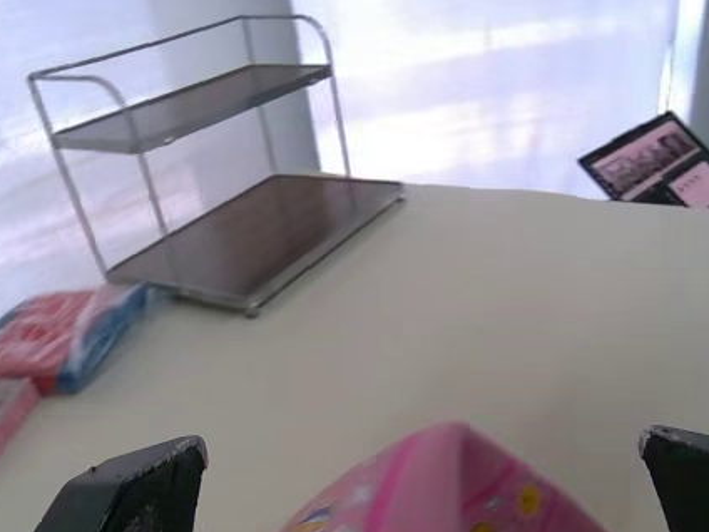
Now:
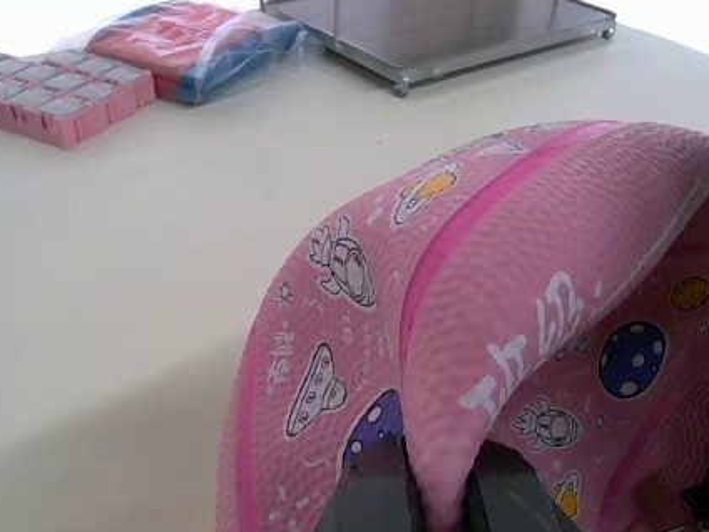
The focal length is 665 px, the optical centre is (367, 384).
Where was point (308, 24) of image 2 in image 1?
[152, 281]
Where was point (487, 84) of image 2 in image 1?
[321, 281]
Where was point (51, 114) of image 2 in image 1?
out of view
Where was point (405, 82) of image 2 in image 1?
[253, 307]
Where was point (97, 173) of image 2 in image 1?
[13, 494]
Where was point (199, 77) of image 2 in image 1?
[76, 369]
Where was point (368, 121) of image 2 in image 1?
[235, 353]
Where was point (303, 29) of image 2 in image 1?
[150, 287]
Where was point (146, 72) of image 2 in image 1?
[26, 380]
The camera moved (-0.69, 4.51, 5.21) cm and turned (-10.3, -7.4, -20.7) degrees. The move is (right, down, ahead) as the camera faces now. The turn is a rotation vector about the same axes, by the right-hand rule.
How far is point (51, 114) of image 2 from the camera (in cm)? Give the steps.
Same point in image 1: out of view, so can't triangulate
Depth by eye ≈ 40.2 cm
